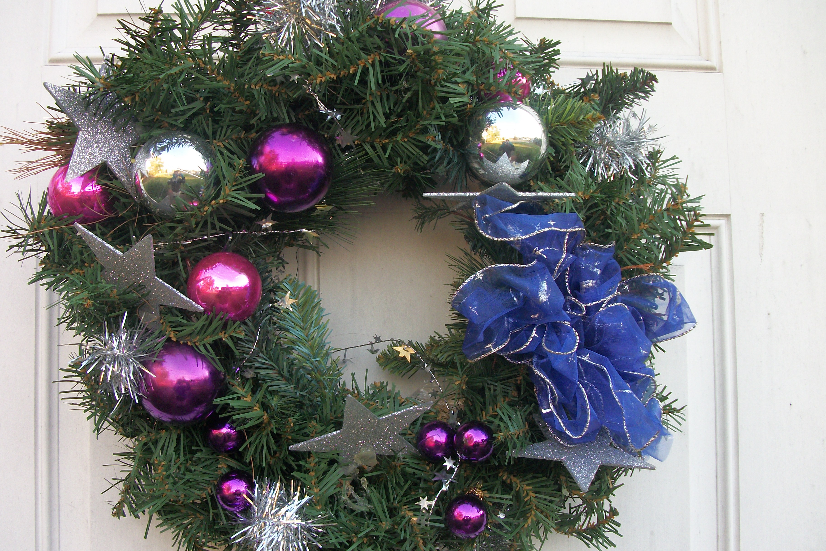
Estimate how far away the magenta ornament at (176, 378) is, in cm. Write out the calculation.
Edge pixels: (139, 383), (222, 383)
Actual span ≈ 6.6 cm
Span in pixels = 222 - 139 = 83 px
Focal length ≈ 840 px
Distance = focal length · actual span / span in pixels = 840 · 6.6 / 83 = 66.8 cm
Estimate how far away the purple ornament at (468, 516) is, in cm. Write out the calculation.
Edge pixels: (466, 494), (466, 538)
Actual span ≈ 3.5 cm
Span in pixels = 538 - 494 = 44 px
Distance = focal length · actual span / span in pixels = 840 · 3.5 / 44 = 66.8 cm
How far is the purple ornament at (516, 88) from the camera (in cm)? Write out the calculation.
Edge pixels: (492, 94), (529, 94)
Actual span ≈ 3.1 cm
Span in pixels = 529 - 492 = 37 px
Distance = focal length · actual span / span in pixels = 840 · 3.1 / 37 = 70.4 cm
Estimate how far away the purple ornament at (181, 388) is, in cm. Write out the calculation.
Edge pixels: (139, 383), (221, 383)
Actual span ≈ 6.6 cm
Span in pixels = 221 - 139 = 82 px
Distance = focal length · actual span / span in pixels = 840 · 6.6 / 82 = 67.6 cm
